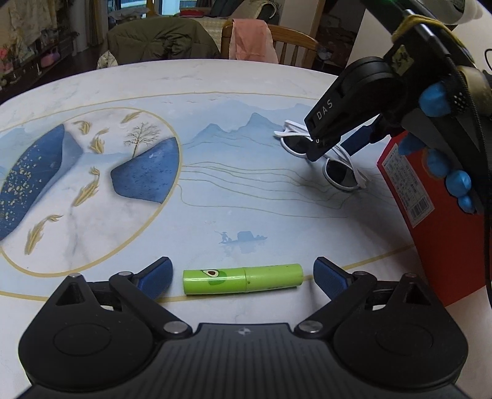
<question>Grasp planning: width of the green tube at [280, 276]?
A. 1.2 in
B. 2.2 in
C. 4.1 in
D. 0.7 in</question>
<answer>D. 0.7 in</answer>
<question>Estimate the camera's range to the green jacket at [157, 38].
A. 33.0 in
B. 18.5 in
C. 58.9 in</question>
<answer>A. 33.0 in</answer>
<question>How far apart, point to point, are the green tube at [280, 276] and the green jacket at [157, 38]?
A. 27.4 in
B. 133.4 in
C. 46.5 in
D. 78.8 in</question>
<answer>C. 46.5 in</answer>
